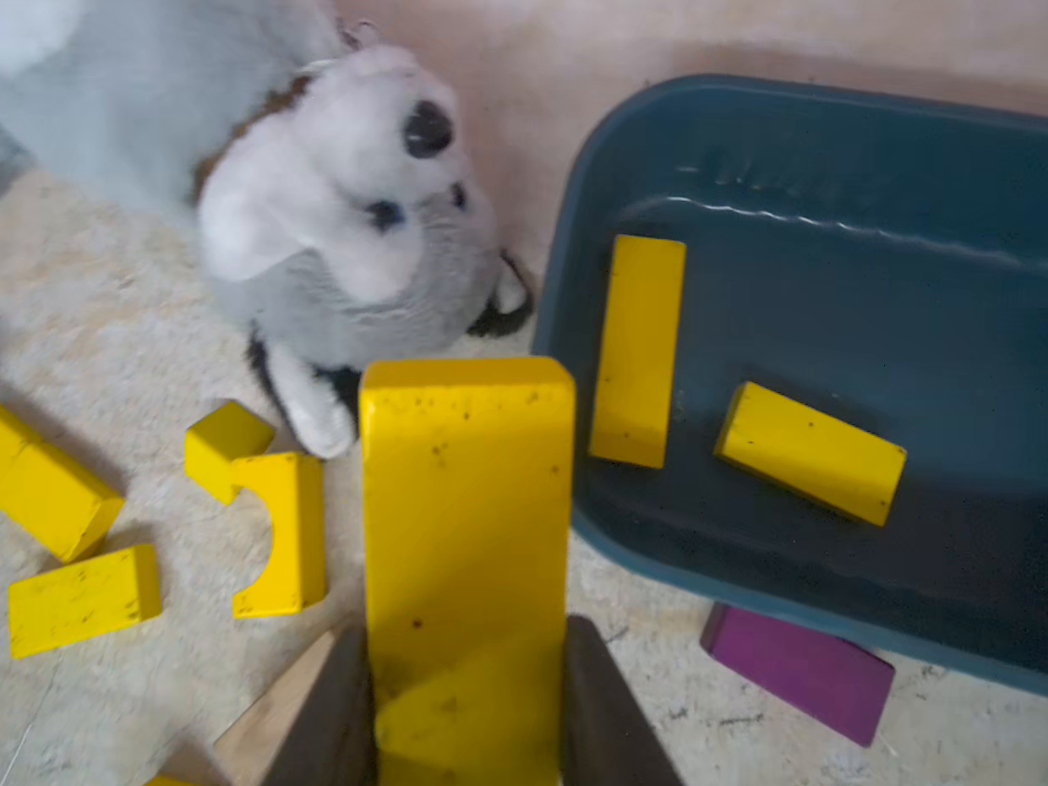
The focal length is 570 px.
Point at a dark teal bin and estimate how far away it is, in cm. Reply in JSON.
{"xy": [919, 314], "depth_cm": 23.7}
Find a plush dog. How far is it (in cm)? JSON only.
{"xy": [259, 154], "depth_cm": 18.7}
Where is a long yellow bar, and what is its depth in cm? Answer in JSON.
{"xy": [466, 517], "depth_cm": 7.9}
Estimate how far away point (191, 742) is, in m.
0.24
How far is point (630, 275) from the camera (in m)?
0.24
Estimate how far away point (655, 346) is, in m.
0.24
